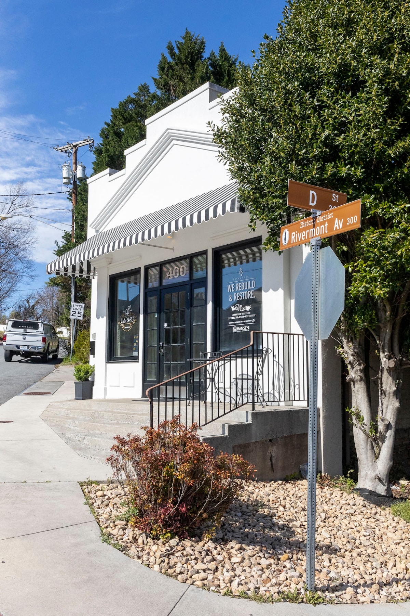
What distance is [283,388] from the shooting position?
723 centimetres

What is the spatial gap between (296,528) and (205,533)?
1.15m

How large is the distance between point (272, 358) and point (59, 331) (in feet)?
103

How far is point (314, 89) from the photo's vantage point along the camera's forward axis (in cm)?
599

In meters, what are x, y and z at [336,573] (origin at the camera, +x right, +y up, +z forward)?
(1.03, -2.07, 4.02)

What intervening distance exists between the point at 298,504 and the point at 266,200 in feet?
11.4

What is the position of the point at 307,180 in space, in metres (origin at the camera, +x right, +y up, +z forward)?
(1.17, 1.44, 5.85)

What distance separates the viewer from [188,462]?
4117mm

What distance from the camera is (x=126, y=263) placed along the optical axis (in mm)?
10922

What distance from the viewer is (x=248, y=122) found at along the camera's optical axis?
643cm

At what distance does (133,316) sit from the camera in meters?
10.7

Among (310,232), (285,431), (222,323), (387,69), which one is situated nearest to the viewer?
(310,232)

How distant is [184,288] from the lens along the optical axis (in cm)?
950

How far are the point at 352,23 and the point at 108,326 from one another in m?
7.55

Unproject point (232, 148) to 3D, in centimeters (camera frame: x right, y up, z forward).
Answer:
(36, 207, 670)

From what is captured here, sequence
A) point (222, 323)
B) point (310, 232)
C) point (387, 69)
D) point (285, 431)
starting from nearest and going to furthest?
1. point (310, 232)
2. point (387, 69)
3. point (285, 431)
4. point (222, 323)

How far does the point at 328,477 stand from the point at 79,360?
50.6ft

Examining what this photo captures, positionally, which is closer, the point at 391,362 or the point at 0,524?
the point at 0,524

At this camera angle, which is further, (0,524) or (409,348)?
(409,348)

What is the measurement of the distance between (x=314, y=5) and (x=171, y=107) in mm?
4462

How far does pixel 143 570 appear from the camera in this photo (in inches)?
144

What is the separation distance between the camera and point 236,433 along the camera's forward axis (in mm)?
6062

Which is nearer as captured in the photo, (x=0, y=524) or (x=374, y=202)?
(x=0, y=524)
